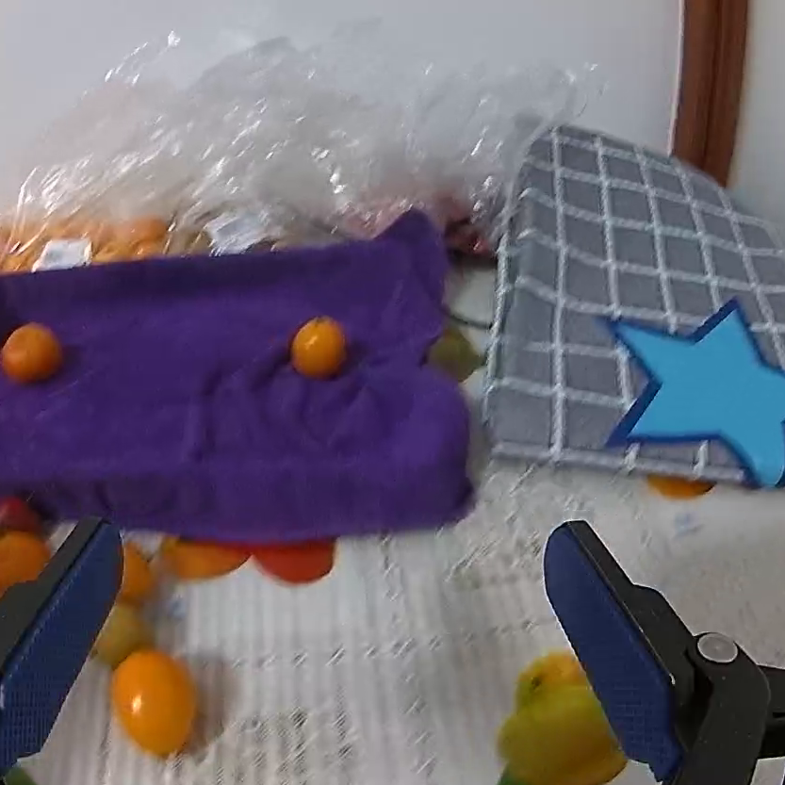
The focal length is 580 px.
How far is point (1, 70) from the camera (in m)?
0.450
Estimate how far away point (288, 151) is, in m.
0.454
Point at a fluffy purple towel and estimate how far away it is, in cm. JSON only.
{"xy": [178, 417], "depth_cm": 32.5}
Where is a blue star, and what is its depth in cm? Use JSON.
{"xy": [711, 387], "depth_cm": 28.5}
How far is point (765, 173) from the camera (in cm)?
44.9
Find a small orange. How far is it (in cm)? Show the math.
Pixel: (319, 350)
Edges: (318, 318), (318, 378)
Size in the image = 378 - 318 = 60 px
Real size: about 3.5 cm
Distance from the camera = focal length * real size / size in the image = 580 * 3.5 / 60 = 33.8 cm
